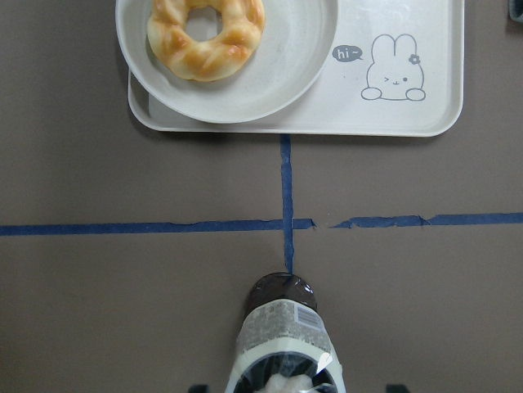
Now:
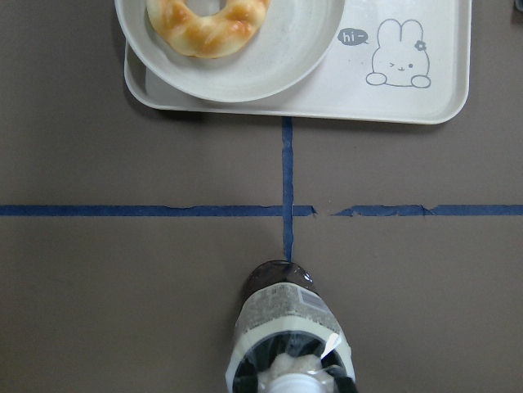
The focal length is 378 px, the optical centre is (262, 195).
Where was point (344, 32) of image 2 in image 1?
[338, 49]
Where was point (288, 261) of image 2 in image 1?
[290, 273]
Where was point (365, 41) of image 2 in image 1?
[359, 57]
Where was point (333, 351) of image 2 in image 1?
[324, 370]
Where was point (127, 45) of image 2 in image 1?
[130, 72]
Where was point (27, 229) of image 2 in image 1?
[42, 248]
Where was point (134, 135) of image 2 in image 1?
[139, 156]
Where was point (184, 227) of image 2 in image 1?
[189, 242]
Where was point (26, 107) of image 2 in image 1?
[37, 132]
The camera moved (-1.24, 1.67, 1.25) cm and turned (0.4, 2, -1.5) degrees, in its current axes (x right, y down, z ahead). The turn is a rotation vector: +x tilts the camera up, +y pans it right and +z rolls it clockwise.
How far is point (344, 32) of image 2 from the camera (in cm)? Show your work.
Same point in image 1: (338, 49)
Lens distortion: small
Without the rotation = (338, 49) rotated by (-0.4, -2, 1.5) degrees = (328, 55)
Shift in y = 55 - 32 = 23 px
Pixels from centre = 55 - 195 = -140 px
Depth = (focal length * move down - pixels from centre * move ahead) / shift = (378 * 1.67 - (-140) * 1.25) / 23 = (631.26 - (-175)) / 23 = 806.26 / 23 = 35.1 cm
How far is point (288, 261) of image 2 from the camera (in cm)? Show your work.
Same point in image 1: (290, 273)
Lens distortion: small
Without the rotation = (290, 273) rotated by (-0.4, -2, 1.5) degrees = (275, 276)
Shift in y = 276 - 261 = 15 px
Pixels from centre = 276 - 195 = 81 px
Depth = (focal length * move down - pixels from centre * move ahead) / shift = (378 * 1.67 - 81 * 1.25) / 15 = (631.26 - 101.25) / 15 = 530.01 / 15 = 35.3 cm
